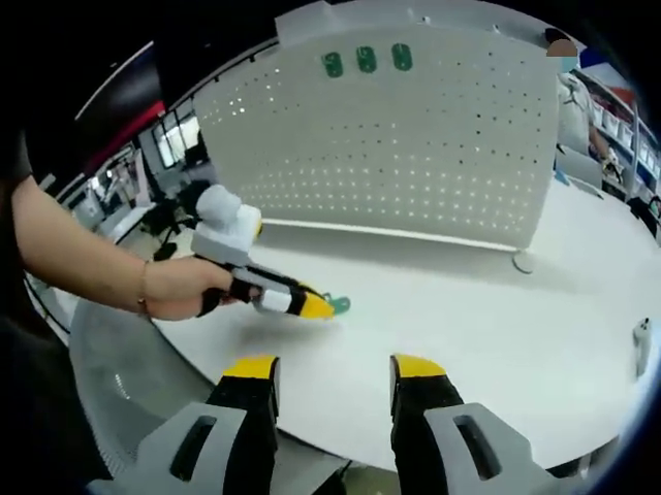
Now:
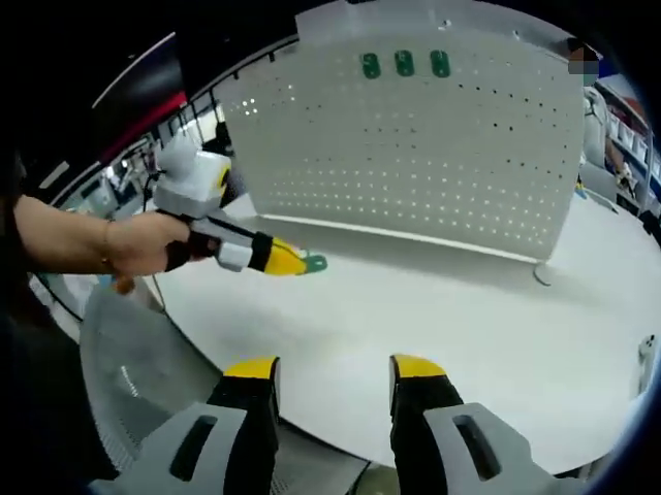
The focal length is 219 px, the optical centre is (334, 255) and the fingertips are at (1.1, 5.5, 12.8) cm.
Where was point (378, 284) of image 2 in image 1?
[363, 282]
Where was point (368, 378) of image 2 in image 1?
[364, 379]
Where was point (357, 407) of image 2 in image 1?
[353, 409]
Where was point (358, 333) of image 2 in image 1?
[353, 333]
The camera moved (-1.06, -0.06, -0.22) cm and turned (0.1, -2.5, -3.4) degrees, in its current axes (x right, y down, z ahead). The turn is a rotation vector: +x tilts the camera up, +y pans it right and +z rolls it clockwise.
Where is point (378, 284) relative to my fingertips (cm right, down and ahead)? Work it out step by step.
In image 1: (363, 282)
Lens distortion: small
Without the rotation = (363, 282) rotated by (-0.1, 2.5, 3.4) degrees = (371, 285)
Disparity in x = 371 - 378 = -7 px, too small to triangulate
Depth: about 33.3 cm
Right of the camera = (x - centre x) * depth / focal length = (378 - 334) * 33.3 / 219 = 6.7 cm
Down from the camera = (y - centre y) * depth / focal length = (284 - 255) * 33.3 / 219 = 4.4 cm
From the fingertips = (right, down, depth) - fingertips = (6.7, 4.4, 33.3) - (1.1, 5.5, 12.8) = (5.6, -1.1, 20.5) cm
Between the fingers? no
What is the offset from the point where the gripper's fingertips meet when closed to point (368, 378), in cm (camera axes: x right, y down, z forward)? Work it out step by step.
In image 1: (364, 379)
Lens distortion: too large to triangulate
Depth: about 22.1 cm
Right of the camera: about 3.9 cm
Down from the camera: about 14.3 cm
From the fingertips = (right, down, depth) - fingertips = (3.9, 14.3, 22.1) - (1.1, 5.5, 12.8) = (2.8, 8.8, 9.3) cm
Between the fingers? no
